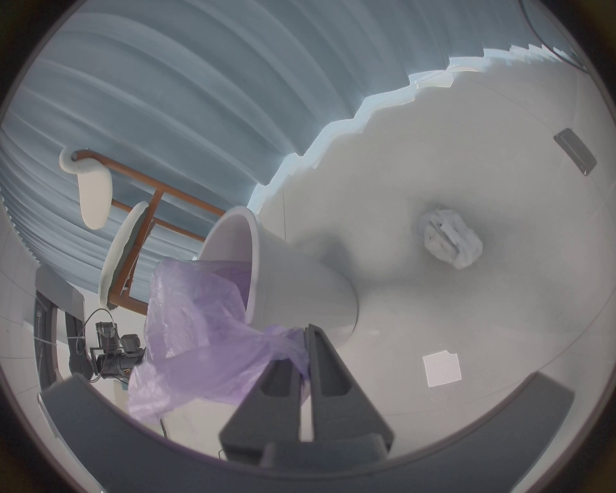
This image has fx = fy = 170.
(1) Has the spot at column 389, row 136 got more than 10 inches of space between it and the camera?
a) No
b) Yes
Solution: b
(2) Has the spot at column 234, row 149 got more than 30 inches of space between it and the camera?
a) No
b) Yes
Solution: a
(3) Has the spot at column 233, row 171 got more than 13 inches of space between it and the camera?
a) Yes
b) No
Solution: a
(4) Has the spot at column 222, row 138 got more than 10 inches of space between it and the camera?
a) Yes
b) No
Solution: a
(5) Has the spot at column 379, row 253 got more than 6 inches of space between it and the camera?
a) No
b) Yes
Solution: b
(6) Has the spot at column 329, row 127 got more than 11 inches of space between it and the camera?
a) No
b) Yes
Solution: b
